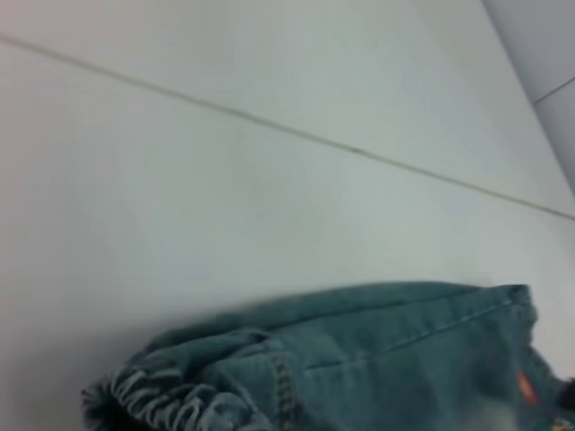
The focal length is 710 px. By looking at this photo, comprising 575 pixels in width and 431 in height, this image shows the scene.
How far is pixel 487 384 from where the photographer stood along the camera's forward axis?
50.4 centimetres

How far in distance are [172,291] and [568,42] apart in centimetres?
77.9

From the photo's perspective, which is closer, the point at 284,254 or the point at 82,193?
the point at 82,193

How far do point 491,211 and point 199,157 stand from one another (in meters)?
0.382

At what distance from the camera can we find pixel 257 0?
0.590 meters

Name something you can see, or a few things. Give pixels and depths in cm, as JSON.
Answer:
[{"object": "hem", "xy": [526, 307], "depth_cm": 60.7}]

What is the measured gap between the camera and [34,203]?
0.331 metres

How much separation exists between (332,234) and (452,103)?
356 millimetres

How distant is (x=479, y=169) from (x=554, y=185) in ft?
0.643

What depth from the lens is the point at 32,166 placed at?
0.341 metres

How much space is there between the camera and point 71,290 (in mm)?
322

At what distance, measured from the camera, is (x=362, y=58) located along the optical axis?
681 millimetres

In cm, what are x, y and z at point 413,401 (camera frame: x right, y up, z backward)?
(7.5, -11.2, -43.2)

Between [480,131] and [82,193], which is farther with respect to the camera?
[480,131]

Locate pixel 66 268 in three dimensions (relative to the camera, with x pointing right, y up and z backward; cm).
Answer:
(-10.3, -2.4, -32.6)

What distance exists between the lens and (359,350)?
1.377 ft

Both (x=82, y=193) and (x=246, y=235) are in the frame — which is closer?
(x=82, y=193)

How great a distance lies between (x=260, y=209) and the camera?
45.3 centimetres
